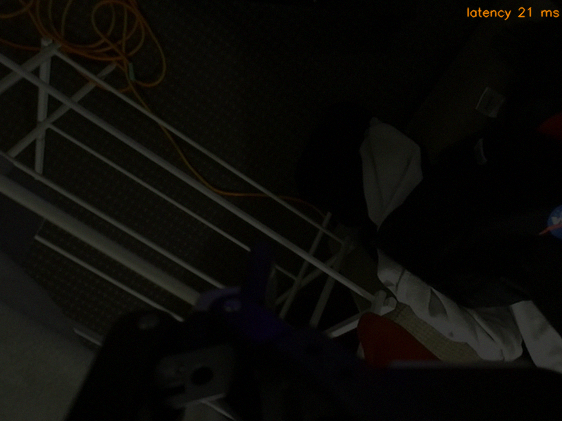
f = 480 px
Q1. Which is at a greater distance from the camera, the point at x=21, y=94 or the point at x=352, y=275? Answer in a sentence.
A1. The point at x=21, y=94 is farther.

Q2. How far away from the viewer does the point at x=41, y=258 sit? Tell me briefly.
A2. Around 5 ft.

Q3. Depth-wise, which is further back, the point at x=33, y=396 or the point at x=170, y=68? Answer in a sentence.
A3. The point at x=170, y=68 is farther.

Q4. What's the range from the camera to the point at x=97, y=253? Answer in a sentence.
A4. I'd say 5 ft.

